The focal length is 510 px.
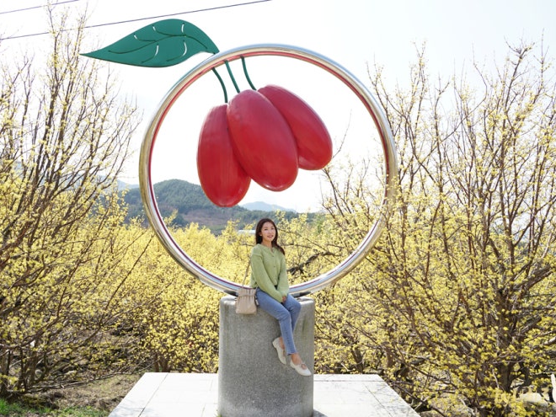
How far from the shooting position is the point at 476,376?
214 inches

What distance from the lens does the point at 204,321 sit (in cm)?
1038

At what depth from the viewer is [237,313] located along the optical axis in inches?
175

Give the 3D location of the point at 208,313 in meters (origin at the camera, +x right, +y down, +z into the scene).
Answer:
(-1.42, 2.16, 10.38)

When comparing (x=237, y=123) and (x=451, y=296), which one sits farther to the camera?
(x=451, y=296)

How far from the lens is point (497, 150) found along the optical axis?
18.1 feet

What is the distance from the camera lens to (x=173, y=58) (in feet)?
15.1

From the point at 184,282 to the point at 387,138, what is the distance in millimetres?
7590

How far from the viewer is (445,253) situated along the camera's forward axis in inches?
226

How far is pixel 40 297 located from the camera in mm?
7942

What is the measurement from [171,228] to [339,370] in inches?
463

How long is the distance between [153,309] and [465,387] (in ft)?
25.0

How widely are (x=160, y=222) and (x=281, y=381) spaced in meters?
1.81

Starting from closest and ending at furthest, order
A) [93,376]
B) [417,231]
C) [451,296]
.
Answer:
[417,231], [451,296], [93,376]

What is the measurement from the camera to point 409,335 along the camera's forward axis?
7.16 m

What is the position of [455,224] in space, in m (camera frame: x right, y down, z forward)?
(1.92, 0.17, 5.54)

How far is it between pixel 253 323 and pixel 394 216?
2.42 metres

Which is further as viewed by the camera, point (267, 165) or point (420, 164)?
point (420, 164)

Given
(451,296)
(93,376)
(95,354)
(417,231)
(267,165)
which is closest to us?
(267,165)

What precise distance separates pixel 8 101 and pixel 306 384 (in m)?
4.40

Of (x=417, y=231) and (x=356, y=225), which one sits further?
(x=356, y=225)

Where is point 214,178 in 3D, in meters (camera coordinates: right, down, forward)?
(-0.55, -0.26, 4.41)

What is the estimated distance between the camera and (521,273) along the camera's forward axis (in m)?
5.69
